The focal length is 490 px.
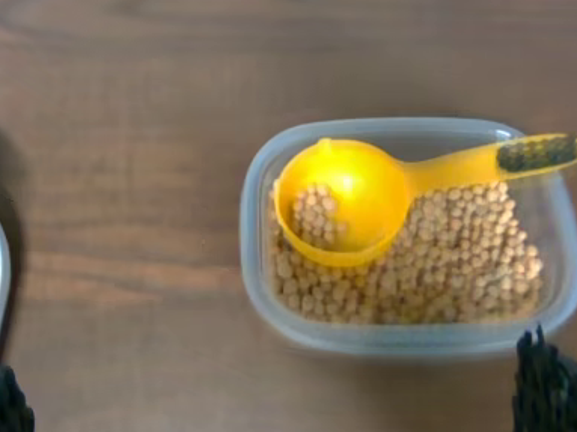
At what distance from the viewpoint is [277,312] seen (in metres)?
0.223

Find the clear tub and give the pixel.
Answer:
(410, 324)

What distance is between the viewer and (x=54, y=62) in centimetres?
37.1

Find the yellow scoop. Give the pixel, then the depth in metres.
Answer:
(342, 202), 0.263 metres

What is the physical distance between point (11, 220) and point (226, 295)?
6.10 inches

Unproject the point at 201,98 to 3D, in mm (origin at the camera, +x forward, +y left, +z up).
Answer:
(359, 65, 86)

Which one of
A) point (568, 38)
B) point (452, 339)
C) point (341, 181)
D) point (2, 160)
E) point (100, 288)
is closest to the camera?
point (452, 339)

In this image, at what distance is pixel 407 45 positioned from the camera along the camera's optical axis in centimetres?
38.5

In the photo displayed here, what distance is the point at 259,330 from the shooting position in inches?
11.35

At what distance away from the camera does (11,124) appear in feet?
1.135

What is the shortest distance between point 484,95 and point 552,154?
130 mm

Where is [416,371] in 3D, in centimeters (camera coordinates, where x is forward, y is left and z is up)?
(28.1, -7.3, -8.9)

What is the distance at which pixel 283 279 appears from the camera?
238mm

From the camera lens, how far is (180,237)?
31.2 cm

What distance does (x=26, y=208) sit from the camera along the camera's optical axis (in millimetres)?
317

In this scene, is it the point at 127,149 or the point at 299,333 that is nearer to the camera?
the point at 299,333

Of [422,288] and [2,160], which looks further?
[2,160]

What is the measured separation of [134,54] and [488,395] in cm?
33.8
